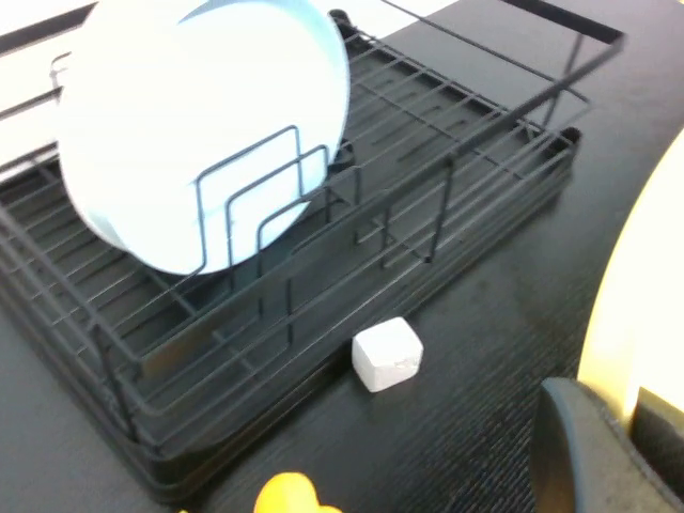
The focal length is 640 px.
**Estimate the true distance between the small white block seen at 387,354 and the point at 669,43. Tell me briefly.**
About 24.0 in apart.

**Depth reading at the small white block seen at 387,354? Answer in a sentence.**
I'd estimate 16.1 in.

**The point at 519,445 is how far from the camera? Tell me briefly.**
15.9 in from the camera.

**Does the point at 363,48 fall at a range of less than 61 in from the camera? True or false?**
true

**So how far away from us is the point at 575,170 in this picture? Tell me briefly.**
About 23.4 in from the camera.

